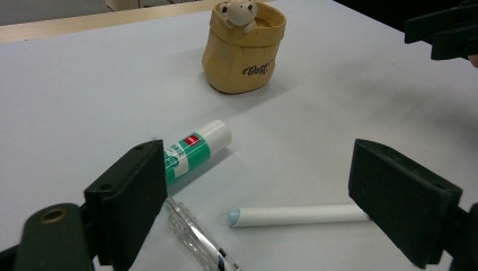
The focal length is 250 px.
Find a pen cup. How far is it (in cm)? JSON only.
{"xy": [239, 54], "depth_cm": 24.2}
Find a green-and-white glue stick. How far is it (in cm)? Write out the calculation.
Pixel: (189, 153)
Edge pixels: (185, 138), (202, 163)
Apparent size = √((202 - 185)² + (163 - 138)²) = 30 px
Real size ≈ 2.4 cm
Depth = focal length × real size / apparent size = 250 × 2.4 / 30 = 20.0 cm
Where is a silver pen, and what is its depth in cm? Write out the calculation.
Pixel: (213, 258)
Edge pixels: (188, 248), (206, 232)
Apparent size = √((206 - 188)² + (248 - 232)²) = 24 px
Real size ≈ 1.6 cm
Depth = focal length × real size / apparent size = 250 × 1.6 / 24 = 16.7 cm
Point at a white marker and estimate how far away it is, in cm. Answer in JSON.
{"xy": [347, 212], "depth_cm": 18.5}
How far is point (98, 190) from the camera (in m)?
0.063
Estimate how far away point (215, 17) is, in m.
0.234
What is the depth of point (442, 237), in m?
0.065
